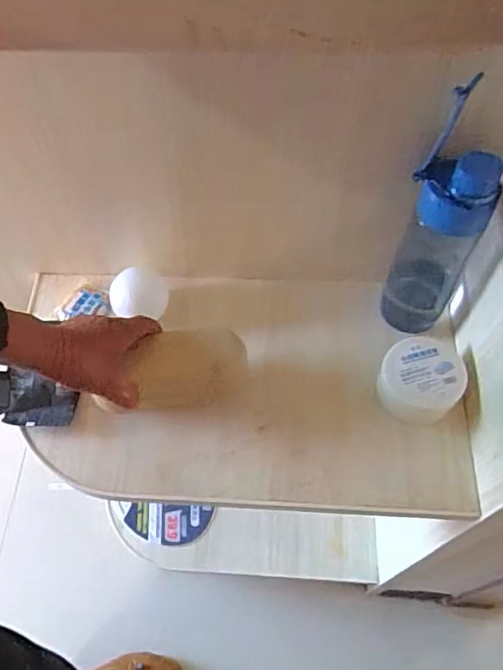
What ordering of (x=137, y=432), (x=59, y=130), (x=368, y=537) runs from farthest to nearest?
(x=368, y=537)
(x=137, y=432)
(x=59, y=130)

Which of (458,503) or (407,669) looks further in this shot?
(407,669)

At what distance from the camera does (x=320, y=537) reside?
100.3 cm

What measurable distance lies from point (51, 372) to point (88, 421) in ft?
0.396

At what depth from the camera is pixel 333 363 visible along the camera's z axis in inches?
25.42

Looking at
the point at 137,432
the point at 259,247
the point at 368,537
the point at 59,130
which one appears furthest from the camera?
the point at 368,537

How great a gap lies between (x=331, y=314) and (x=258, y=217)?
5.69 inches

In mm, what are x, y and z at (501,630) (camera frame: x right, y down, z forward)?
(445, 527, 1014)

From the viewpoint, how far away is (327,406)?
616 mm

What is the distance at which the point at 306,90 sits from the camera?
471 mm

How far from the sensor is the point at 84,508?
106.7cm

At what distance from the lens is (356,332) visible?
664mm

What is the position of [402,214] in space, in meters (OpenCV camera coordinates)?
(0.156, -0.126, 0.604)

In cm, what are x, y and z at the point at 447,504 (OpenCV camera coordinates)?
(18.7, 16.2, 54.6)

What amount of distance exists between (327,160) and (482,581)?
2.185 feet

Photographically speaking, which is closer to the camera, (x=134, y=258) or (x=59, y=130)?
(x=59, y=130)

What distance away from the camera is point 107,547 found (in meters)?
1.060

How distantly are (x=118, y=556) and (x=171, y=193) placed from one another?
0.757 meters

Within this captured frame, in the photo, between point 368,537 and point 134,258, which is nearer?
point 134,258

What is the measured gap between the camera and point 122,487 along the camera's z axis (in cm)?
56.5

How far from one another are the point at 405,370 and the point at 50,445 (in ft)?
1.236

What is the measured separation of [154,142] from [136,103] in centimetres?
5.3

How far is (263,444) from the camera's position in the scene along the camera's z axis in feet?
1.947
